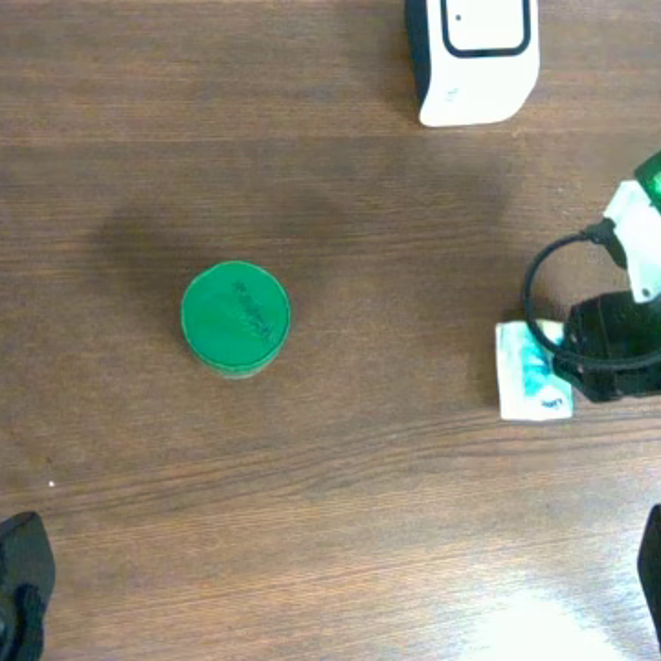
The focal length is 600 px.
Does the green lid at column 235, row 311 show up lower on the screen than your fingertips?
No.
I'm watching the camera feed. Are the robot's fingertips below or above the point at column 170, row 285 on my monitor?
In the frame, the robot's fingertips are below the point at column 170, row 285.
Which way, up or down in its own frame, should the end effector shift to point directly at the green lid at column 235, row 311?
In the gripper's own frame, the vertical direction toward the green lid at column 235, row 311 is down.
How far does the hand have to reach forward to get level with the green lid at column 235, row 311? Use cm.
In the gripper's forward direction, the gap from the tips to the green lid at column 235, row 311 measures 26.1 cm.
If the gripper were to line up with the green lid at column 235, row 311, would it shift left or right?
To line up with the green lid at column 235, row 311, the gripper must shift left.
